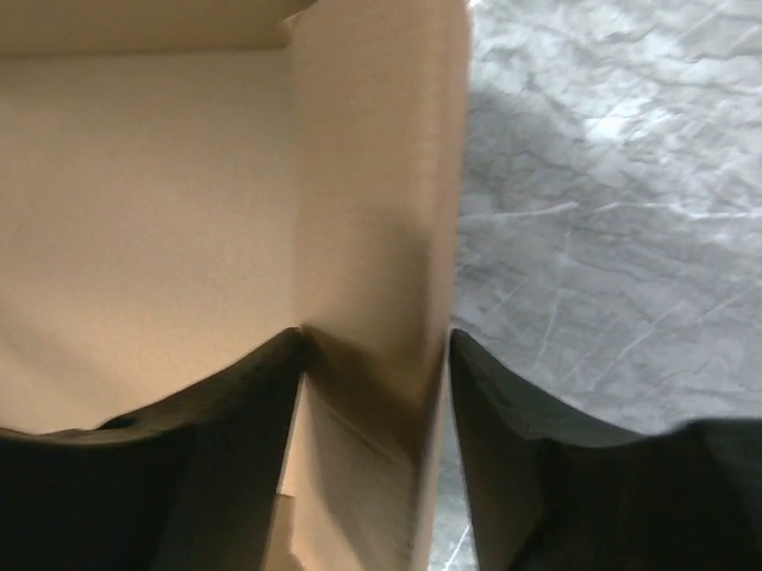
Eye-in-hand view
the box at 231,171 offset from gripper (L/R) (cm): left: 5.8
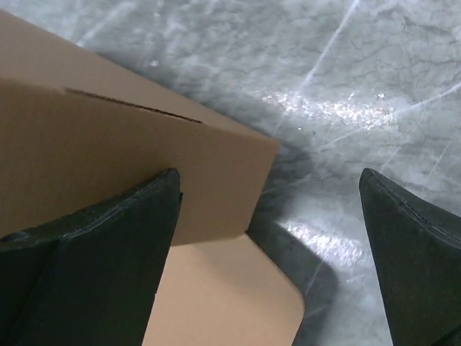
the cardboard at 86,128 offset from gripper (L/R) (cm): left: 5.8
